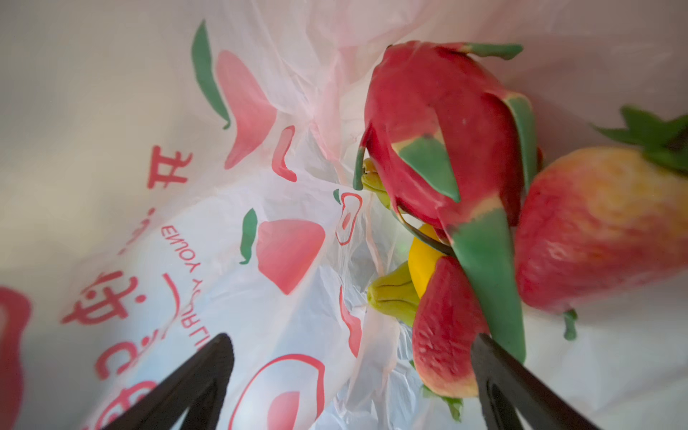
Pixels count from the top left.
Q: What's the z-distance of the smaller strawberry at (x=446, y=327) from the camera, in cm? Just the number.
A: 13.5
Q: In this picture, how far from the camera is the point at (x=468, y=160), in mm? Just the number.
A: 122
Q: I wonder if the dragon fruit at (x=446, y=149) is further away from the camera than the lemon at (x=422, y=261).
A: Nope.
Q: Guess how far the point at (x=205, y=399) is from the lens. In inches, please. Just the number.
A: 3.2
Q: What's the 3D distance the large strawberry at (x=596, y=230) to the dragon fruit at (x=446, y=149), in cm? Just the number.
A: 6.4
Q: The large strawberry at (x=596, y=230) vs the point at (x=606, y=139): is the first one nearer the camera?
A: Yep.
